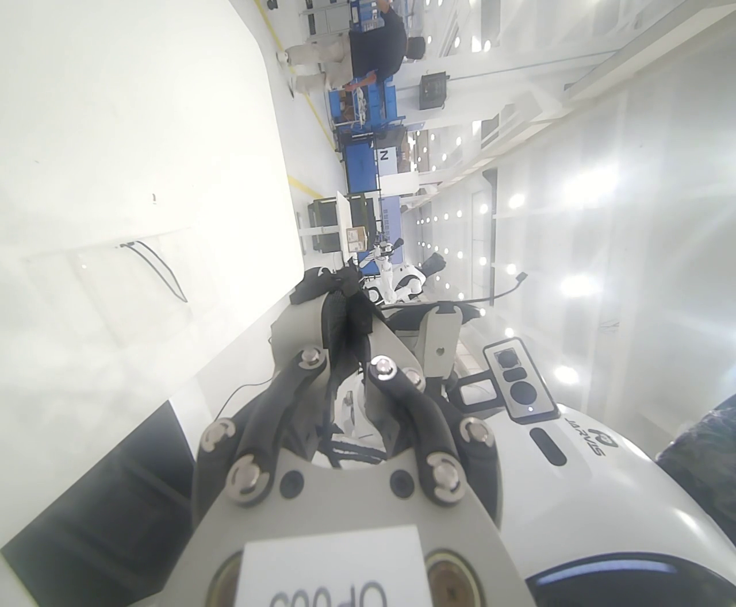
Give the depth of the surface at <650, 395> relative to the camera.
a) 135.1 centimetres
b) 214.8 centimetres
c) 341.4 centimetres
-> c) 341.4 centimetres
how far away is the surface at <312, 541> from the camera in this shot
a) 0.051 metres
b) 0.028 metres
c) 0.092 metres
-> a) 0.051 metres
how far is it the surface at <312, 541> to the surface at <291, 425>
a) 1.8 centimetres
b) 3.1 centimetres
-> b) 3.1 centimetres
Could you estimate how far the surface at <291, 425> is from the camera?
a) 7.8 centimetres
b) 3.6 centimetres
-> a) 7.8 centimetres
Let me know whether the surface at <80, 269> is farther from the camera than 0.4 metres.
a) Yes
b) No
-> b) No
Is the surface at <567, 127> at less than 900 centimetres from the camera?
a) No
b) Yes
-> b) Yes
